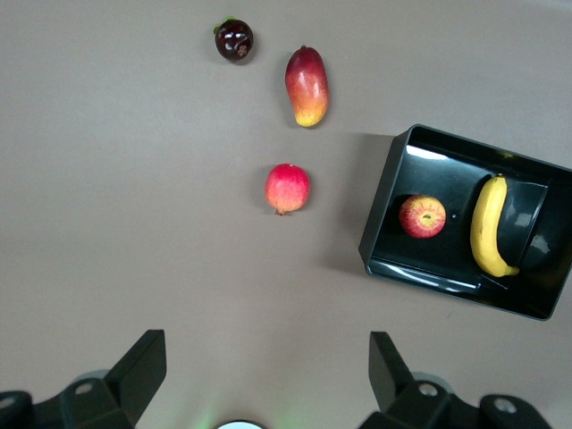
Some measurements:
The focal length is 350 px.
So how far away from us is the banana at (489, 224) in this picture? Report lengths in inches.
23.8in
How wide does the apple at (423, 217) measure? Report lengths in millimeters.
75mm
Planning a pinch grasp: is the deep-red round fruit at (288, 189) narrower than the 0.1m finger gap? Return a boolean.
true
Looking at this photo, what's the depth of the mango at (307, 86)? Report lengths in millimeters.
543mm
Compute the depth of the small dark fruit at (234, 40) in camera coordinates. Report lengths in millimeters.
536mm
